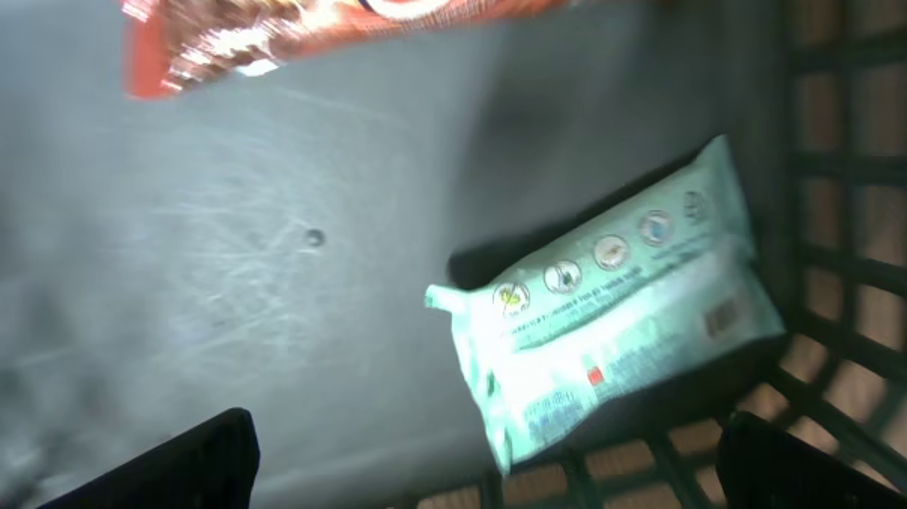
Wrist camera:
the pale green bag near (622, 307) distance along gripper axis: 7.9cm
the pale green bag near (622, 307) horizontal offset from tool tip: right by 5.0cm
